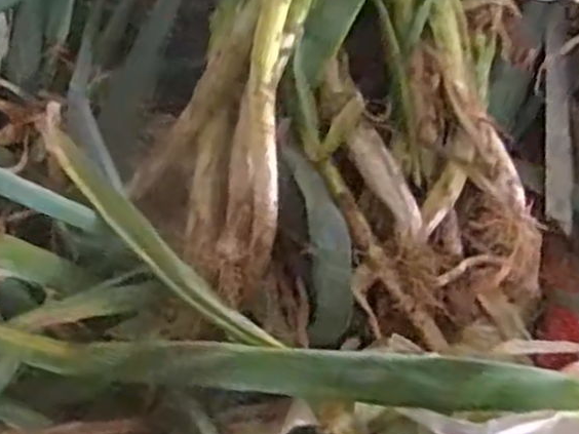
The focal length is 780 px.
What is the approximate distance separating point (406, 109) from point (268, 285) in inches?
9.10

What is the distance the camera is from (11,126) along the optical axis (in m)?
0.774

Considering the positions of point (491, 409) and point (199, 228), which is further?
point (199, 228)

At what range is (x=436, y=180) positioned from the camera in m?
0.787

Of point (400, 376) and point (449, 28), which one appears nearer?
point (400, 376)

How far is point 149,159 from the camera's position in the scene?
29.88 inches

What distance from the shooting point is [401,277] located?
2.345 feet

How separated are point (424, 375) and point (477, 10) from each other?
1.356ft

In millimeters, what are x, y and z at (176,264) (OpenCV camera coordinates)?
(-99, 41, 679)

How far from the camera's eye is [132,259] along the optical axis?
2.264 feet

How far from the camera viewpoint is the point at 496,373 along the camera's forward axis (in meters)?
0.629

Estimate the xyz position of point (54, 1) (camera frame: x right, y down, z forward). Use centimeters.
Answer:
(-25.3, -23.3, 83.0)

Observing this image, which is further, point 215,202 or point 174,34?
point 174,34

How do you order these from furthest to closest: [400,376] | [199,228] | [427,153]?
1. [427,153]
2. [199,228]
3. [400,376]

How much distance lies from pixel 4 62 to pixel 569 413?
644 mm

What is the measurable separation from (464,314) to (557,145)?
0.231 m

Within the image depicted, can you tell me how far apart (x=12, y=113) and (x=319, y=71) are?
31.7 centimetres

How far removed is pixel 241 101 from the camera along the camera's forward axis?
754 mm

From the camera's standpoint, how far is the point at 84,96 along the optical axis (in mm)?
783

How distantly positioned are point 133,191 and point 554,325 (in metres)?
0.420

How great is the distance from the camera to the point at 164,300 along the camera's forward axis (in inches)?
27.28

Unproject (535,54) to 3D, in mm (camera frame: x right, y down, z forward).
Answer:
(268, -178, 882)

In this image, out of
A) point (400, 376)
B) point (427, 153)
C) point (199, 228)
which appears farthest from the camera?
point (427, 153)
